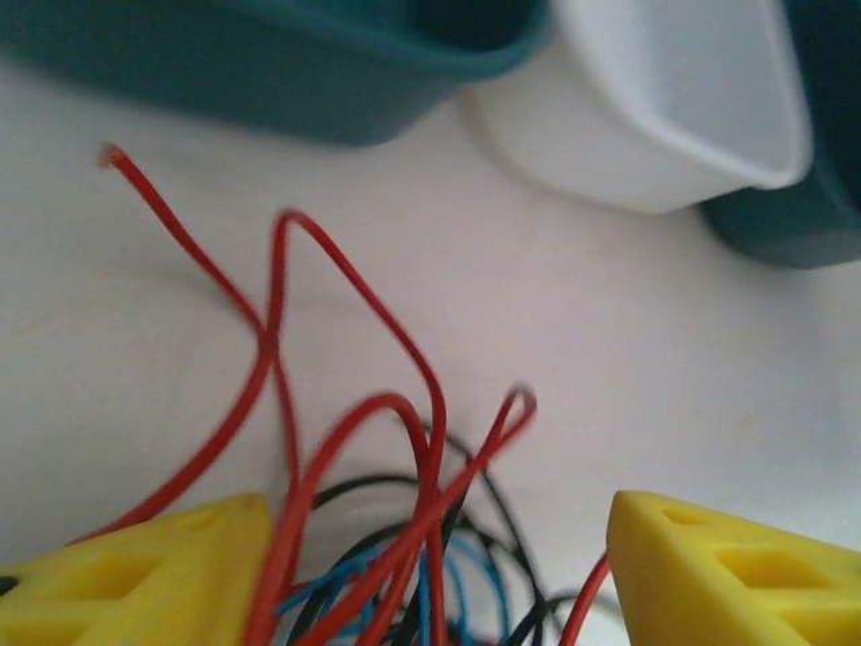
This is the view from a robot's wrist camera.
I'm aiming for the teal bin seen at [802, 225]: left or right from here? right
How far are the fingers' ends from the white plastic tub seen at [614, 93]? roughly 13.7 centimetres
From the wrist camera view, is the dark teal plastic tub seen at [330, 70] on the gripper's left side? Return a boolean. true
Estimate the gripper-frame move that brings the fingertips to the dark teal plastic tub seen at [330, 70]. left by 2.7 centimetres, up by 7.2 centimetres, forward by 7.2 centimetres
